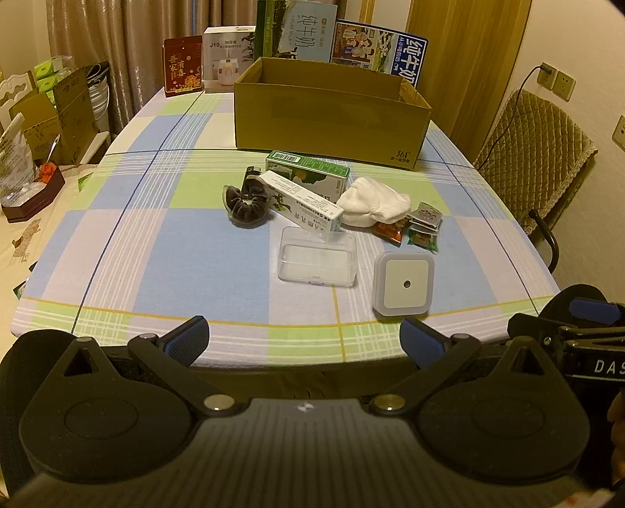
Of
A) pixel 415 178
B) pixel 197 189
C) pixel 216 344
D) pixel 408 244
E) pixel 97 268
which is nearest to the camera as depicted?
pixel 216 344

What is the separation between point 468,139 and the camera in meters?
1.05

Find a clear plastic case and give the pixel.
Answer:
(316, 257)

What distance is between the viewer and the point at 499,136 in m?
0.88

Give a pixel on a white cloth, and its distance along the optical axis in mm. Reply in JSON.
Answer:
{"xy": [371, 201], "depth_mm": 366}

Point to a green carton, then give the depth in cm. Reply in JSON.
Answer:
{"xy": [308, 172], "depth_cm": 38.9}

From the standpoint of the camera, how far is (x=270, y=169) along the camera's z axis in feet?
1.32

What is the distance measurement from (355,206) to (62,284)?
1.301ft

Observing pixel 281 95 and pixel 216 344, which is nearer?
pixel 216 344

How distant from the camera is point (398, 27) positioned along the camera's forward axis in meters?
0.74

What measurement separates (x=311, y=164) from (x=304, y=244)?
11.5 centimetres

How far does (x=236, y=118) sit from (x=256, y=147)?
6.9cm

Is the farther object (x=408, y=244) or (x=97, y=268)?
(x=408, y=244)

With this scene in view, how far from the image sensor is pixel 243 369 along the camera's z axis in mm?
251

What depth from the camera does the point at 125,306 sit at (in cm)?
27.1

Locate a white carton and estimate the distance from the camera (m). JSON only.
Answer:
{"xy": [300, 199], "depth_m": 0.363}

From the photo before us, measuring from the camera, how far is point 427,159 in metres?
0.57

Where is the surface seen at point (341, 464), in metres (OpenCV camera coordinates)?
(0.007, 0.040, 0.042)

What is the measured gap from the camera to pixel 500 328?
0.30 meters

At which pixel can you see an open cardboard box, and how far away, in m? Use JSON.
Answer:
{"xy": [328, 117], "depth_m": 0.454}

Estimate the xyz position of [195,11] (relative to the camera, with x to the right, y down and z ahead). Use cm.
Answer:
(-58.8, -126.9, 109.2)

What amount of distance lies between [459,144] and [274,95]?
0.97 m

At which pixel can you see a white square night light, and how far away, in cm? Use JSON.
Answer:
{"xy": [404, 283], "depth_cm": 28.6}
